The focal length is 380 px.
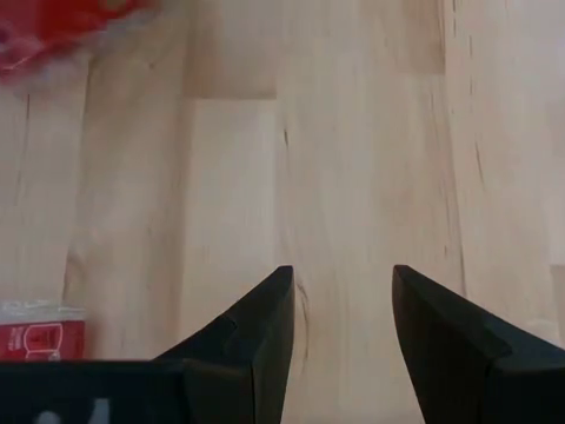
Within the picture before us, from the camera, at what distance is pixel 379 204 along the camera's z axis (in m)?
0.185

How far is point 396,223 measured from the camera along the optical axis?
0.602 feet

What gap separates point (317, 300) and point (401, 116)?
0.344ft

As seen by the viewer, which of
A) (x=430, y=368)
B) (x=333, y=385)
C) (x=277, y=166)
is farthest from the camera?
(x=277, y=166)

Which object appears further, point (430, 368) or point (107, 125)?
point (107, 125)

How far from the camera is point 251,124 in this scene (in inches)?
7.56

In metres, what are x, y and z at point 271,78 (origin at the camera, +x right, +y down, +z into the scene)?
(-0.005, -0.069, 0.198)

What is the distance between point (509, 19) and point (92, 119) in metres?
0.234

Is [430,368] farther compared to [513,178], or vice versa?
[513,178]

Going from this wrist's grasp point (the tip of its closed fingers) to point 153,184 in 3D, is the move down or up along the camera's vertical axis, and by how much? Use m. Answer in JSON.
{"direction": "up", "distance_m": 0.032}

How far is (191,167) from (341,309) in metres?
0.098

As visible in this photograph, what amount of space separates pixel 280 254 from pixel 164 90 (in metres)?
0.101

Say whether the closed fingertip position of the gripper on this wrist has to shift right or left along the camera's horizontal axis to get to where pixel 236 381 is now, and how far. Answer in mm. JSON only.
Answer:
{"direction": "left", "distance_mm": 25}

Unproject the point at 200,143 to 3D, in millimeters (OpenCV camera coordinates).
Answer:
(-39, -33, 189)

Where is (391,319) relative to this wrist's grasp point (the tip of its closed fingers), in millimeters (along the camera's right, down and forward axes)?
(32, 31, 66)

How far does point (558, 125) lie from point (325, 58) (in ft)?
0.440

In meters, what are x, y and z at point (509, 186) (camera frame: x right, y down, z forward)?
(0.119, -0.013, 0.190)

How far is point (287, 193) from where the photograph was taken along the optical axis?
0.185m

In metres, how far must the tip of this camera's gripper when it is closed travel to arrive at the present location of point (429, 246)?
0.091

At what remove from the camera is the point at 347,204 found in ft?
0.607

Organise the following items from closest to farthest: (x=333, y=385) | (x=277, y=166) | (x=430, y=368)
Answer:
(x=430, y=368) < (x=333, y=385) < (x=277, y=166)

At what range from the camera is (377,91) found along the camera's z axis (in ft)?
0.651

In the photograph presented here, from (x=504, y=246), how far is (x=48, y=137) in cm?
22.8

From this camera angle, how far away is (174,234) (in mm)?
179

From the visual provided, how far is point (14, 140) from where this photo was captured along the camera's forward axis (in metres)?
0.186

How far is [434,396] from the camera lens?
0.076m
